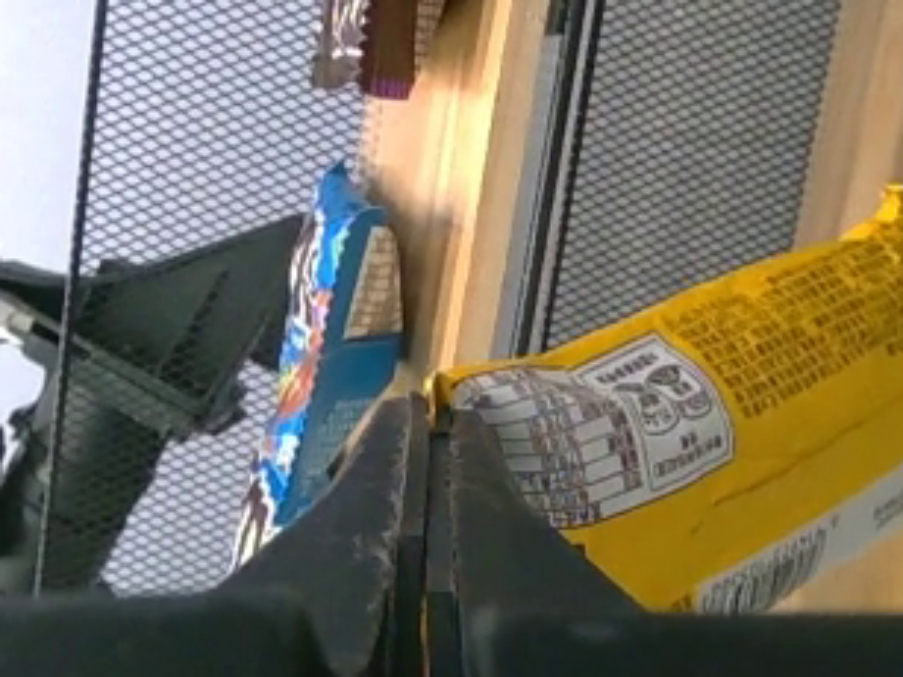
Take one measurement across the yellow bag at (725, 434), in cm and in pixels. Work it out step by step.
Real span ≈ 4.6 cm
Endpoints: (670, 300), (789, 589)
Span in pixels = √((789 − 670)² + (589 − 300)²) = 313 px
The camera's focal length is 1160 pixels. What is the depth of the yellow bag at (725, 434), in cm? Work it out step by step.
Distance from the camera = focal length × real span ÷ span in pixels = 1160 × 4.6 ÷ 313 = 17.0 cm
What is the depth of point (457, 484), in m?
0.106
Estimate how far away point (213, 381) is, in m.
0.442
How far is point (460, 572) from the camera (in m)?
0.086
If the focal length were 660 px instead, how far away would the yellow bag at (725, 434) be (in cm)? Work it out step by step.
Distance from the camera = focal length × real span ÷ span in pixels = 660 × 4.6 ÷ 313 = 9.7 cm
